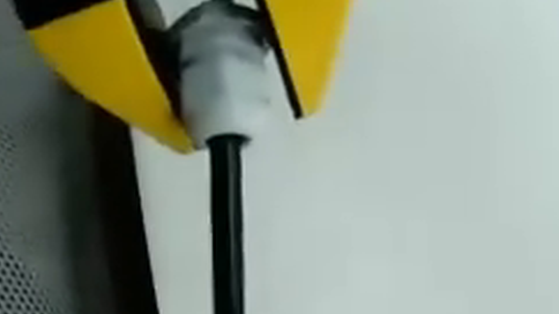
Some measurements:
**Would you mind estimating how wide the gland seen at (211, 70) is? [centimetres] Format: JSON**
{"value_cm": 2.0}

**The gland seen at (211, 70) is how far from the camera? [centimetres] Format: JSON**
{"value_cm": 9.6}

